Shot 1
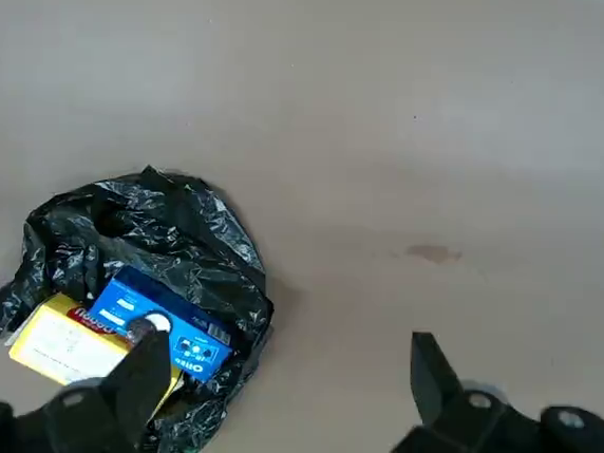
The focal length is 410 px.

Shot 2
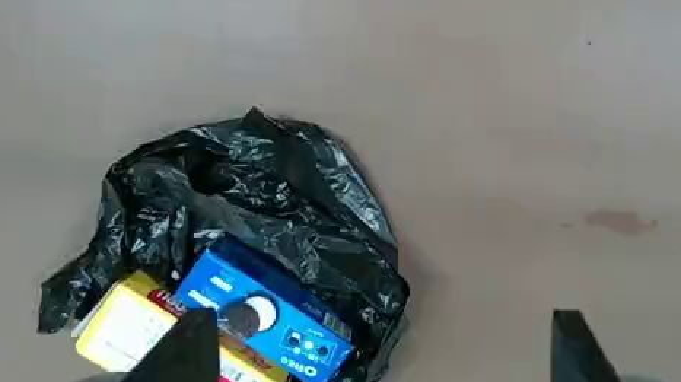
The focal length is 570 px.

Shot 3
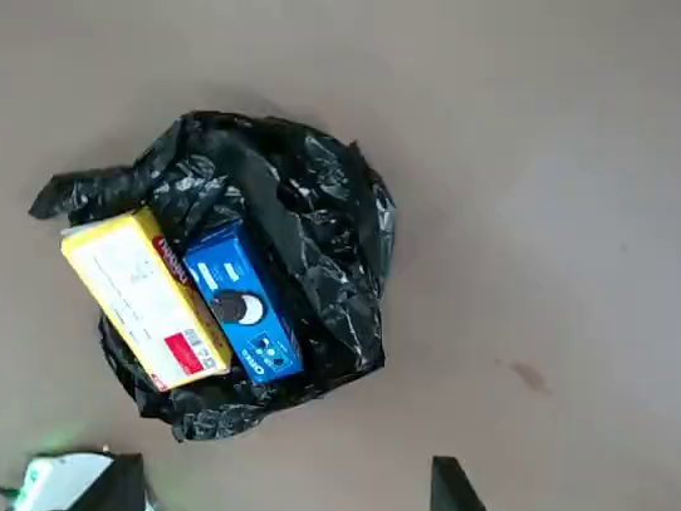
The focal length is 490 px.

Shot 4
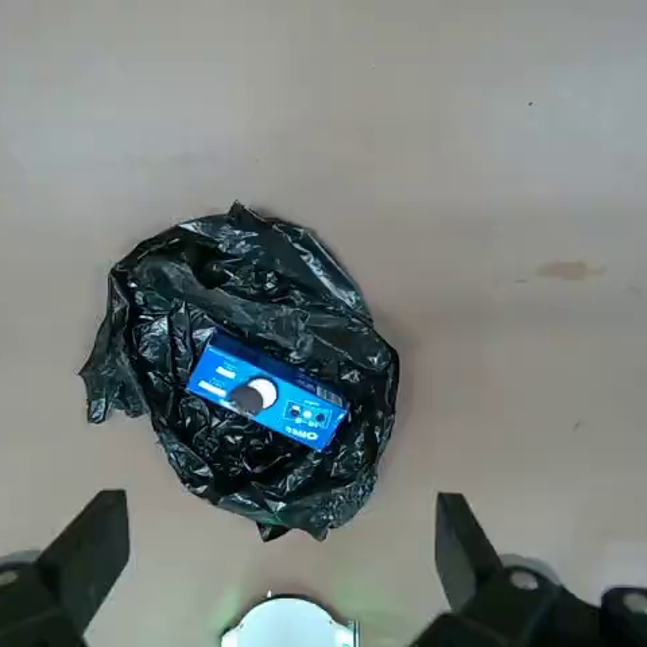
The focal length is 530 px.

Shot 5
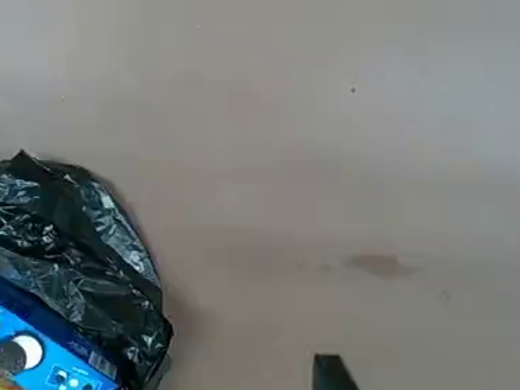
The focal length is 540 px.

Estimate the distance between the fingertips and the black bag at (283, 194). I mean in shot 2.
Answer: approximately 37.0 centimetres
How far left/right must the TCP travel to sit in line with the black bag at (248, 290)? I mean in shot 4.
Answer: left by 6.1 centimetres
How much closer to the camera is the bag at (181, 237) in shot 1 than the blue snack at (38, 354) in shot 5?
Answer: 7.9 centimetres
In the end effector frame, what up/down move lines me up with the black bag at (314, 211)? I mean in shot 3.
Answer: up by 9.8 centimetres
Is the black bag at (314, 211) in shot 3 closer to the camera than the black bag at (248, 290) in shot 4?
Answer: yes
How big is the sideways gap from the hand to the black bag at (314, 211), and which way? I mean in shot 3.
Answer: right by 0.2 centimetres
